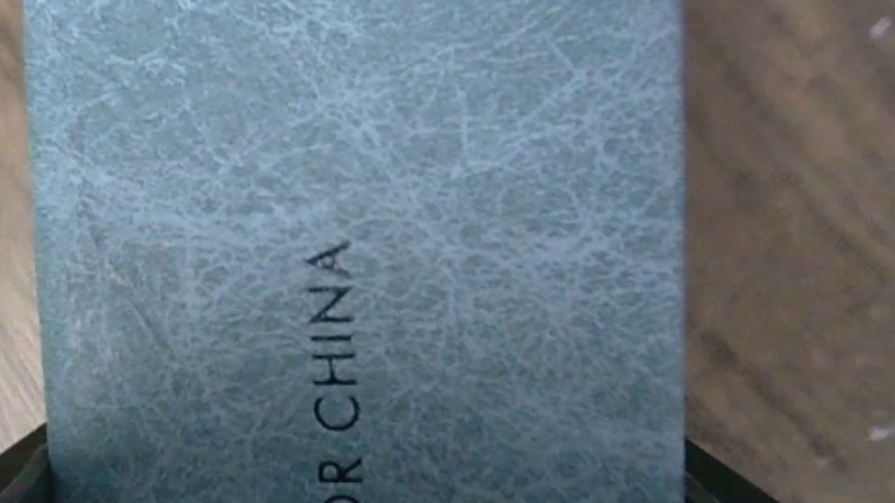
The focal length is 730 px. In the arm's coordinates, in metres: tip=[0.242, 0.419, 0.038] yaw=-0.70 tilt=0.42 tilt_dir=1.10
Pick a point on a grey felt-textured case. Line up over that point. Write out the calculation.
Grey felt-textured case: at (354, 28)
Going straight down, the gripper lands at: (355, 461)
Error right in the picture: about 0.002 m
Error up in the picture: about 0.051 m
Picture right, in the arm's axes = (cos(yaw), sin(yaw)) = (cos(-0.70), sin(-0.70)) = (0.765, -0.644)
Picture up, in the arm's axes = (-sin(yaw), cos(yaw)) = (0.644, 0.765)
Move = error right * picture right + error up * picture up = 0.002 * (0.765, -0.644) + 0.051 * (0.644, 0.765) = (0.034, 0.038) m
Goal = tip + move = (0.242, 0.419) + (0.034, 0.038) = (0.276, 0.457) m
Distance to move = sqrt(0.034^2 + 0.038^2) = 0.051 m
Lined up to begin with (within 0.02 m)? 0.051 >= 0.02, so no
